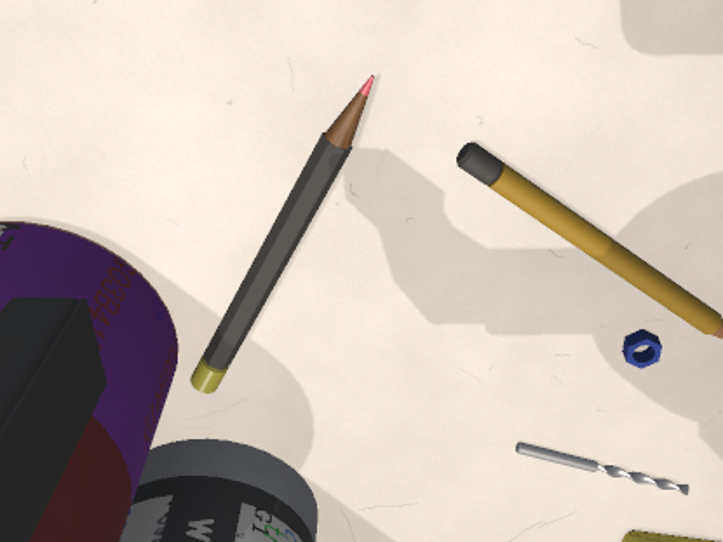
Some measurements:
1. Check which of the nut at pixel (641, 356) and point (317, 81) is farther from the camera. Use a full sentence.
Comparing how far the nut at pixel (641, 356) and point (317, 81) are from the camera, the farther is the nut at pixel (641, 356).
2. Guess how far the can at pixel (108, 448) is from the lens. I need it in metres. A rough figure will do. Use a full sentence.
The z-distance from the camera to the can at pixel (108, 448) is 0.19 metres.
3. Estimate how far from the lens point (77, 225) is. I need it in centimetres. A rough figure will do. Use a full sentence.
In this image, the depth of point (77, 225) is roughly 23 centimetres.
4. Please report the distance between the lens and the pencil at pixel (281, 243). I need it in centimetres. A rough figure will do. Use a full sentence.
The camera sees the pencil at pixel (281, 243) at a depth of 22 centimetres.
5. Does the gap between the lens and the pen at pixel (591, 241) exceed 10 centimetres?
yes
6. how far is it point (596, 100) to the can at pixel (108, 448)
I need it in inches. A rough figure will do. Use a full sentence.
Measured in 3D, the distance from point (596, 100) to the can at pixel (108, 448) is 5 inches.
